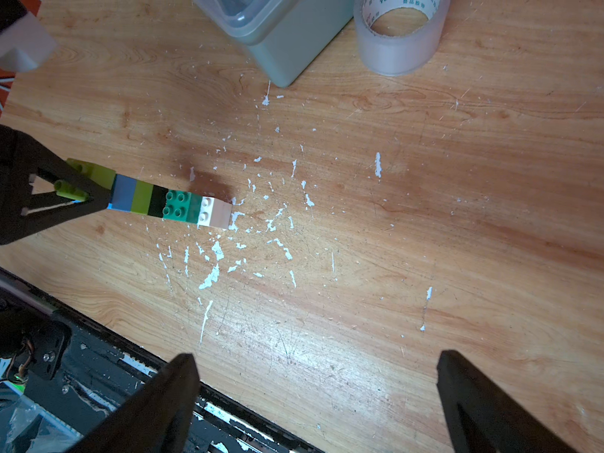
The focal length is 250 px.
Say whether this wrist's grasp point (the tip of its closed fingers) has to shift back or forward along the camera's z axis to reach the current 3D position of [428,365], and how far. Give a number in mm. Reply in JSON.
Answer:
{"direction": "forward", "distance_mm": 154}

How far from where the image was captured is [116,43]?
1.483 feet

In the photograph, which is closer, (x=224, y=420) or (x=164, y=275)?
(x=224, y=420)

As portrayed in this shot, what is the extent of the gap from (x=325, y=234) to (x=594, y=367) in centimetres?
26.6

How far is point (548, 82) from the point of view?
0.243m

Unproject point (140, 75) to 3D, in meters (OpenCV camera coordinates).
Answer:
(-0.261, -0.229, 0.424)

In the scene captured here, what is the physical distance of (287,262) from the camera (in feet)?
1.011

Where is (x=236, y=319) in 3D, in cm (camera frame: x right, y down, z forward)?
(-8.0, 10.6, 32.1)

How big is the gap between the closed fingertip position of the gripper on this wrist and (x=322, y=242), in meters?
0.205

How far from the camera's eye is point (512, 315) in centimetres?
23.2

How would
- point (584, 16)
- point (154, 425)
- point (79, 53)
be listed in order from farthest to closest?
1. point (79, 53)
2. point (584, 16)
3. point (154, 425)

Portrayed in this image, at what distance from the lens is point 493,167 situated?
0.823 feet

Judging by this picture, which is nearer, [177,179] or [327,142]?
[327,142]

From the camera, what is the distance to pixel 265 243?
320 millimetres

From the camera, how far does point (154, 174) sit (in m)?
0.389

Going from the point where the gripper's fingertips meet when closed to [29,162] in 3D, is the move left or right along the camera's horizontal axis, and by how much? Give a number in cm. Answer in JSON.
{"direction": "left", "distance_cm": 19.2}

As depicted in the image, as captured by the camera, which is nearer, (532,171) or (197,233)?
(532,171)

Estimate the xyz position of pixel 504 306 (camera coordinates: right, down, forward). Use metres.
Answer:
(0.195, 0.072, 0.235)

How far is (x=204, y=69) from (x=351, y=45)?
0.220 m

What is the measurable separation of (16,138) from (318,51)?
29.3 centimetres

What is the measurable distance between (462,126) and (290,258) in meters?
0.237

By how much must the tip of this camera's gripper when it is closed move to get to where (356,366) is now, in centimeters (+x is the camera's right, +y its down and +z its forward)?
(5.2, 9.0, 17.5)

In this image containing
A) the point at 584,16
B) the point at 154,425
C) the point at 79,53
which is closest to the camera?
the point at 154,425

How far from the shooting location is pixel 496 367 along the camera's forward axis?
232mm

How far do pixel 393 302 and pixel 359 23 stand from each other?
0.929ft

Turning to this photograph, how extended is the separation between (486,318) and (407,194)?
0.450 ft

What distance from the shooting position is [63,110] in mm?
472
